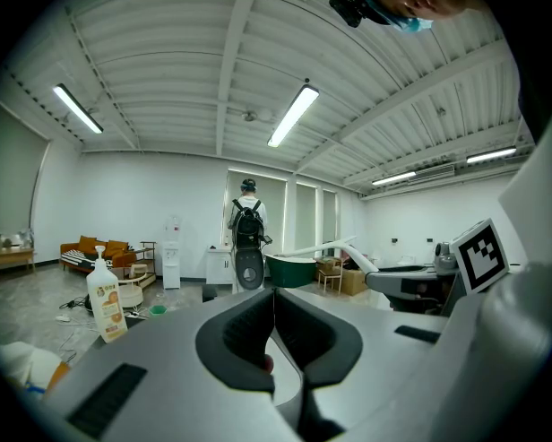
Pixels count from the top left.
[request] Could you estimate how far pixel <177, 243> is from the camera?
[reply] I'd say 2.12 m.
[request] How far away does pixel <151, 184> sit from the point where this was shot?
[reply] 2.22 m from the camera.
[request] how far apart pixel <378, 257> and pixel <317, 221>
[reply] Looks like 2.81 m.
[request] Report the depth value at pixel <339, 135>.
[reply] Roughly 2.09 m from the viewpoint.
